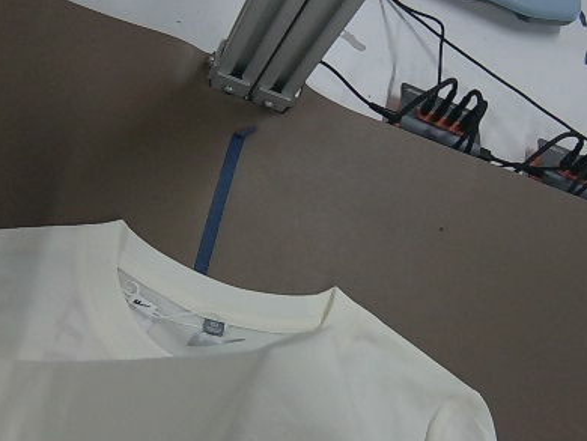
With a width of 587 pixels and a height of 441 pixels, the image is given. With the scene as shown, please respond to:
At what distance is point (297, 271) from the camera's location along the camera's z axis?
524 mm

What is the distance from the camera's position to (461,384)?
1.767ft

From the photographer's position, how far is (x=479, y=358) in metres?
0.554

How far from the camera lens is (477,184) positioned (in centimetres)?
60.9

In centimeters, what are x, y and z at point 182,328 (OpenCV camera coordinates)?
(-7.5, 7.4, 48.1)

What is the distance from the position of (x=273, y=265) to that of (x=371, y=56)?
31.5 centimetres

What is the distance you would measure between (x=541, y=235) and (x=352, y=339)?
21.3 cm

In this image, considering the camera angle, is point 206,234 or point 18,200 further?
point 206,234

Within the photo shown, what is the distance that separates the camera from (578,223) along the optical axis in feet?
2.082

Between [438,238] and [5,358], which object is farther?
[438,238]

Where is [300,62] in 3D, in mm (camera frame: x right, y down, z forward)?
(5, -112, 498)

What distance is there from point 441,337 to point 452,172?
14.7cm

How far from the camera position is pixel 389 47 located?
750mm

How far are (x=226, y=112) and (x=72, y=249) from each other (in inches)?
6.18

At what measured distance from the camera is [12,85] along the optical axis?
0.495 meters

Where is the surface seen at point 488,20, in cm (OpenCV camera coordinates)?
(23.0, -23.6, 81.8)

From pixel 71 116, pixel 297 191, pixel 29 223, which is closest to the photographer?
pixel 29 223

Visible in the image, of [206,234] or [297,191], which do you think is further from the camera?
[297,191]

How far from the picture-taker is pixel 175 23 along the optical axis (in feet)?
2.216

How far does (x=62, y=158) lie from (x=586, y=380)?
0.454 metres

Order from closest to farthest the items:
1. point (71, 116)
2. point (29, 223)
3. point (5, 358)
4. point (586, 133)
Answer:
point (5, 358)
point (29, 223)
point (71, 116)
point (586, 133)

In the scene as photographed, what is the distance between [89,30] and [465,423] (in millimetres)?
409

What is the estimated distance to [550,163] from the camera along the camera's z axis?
0.748 m
